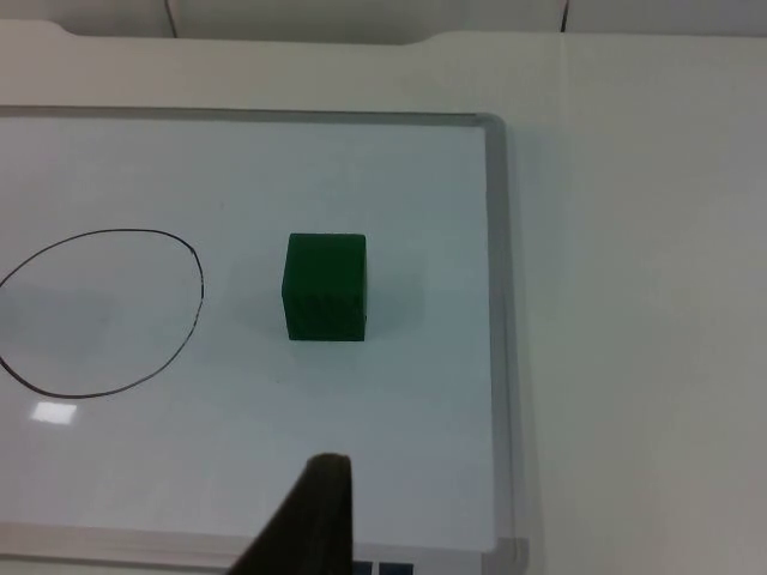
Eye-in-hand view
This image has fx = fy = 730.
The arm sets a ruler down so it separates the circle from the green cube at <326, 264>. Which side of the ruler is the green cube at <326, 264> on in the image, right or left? right
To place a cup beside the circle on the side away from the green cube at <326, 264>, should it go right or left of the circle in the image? left
